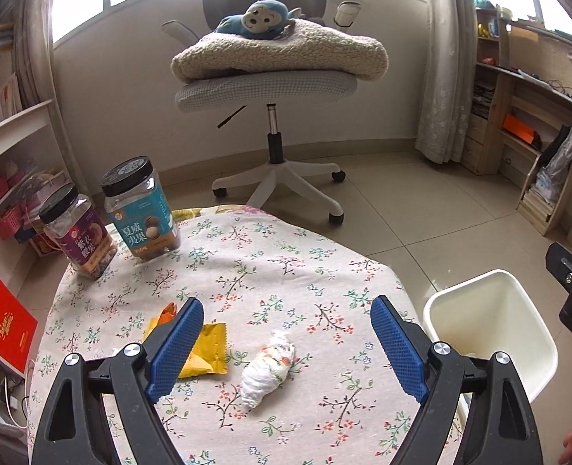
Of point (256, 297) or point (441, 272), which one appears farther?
point (441, 272)

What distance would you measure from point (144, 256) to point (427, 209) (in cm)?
97.2

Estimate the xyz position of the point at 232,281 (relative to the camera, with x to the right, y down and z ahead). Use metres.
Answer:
(-0.076, 0.069, 0.325)

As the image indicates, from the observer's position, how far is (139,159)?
0.327 metres

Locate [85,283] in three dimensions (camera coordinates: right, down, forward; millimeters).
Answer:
(-381, 95, 329)

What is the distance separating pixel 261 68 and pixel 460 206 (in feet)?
3.166

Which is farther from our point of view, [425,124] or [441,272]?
[425,124]

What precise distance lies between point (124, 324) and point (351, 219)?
0.755m

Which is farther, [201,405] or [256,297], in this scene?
[256,297]

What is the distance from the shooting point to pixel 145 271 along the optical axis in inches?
13.55

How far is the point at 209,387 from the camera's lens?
0.212 meters

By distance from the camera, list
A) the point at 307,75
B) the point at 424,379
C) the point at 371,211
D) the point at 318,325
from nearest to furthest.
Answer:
the point at 424,379 < the point at 318,325 < the point at 307,75 < the point at 371,211

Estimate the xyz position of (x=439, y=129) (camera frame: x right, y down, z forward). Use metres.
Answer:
(0.807, -0.548, 0.992)

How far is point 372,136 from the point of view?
125.3cm

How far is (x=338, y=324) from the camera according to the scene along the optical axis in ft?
0.864

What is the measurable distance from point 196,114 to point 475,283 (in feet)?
4.000

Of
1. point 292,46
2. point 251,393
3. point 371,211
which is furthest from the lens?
point 371,211

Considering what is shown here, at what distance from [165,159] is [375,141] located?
1.174 m

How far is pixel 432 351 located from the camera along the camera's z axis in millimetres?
65

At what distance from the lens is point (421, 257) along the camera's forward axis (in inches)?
26.52

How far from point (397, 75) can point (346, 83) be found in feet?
2.936

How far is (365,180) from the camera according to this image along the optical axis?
104.5cm

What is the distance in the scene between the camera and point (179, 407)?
191 mm
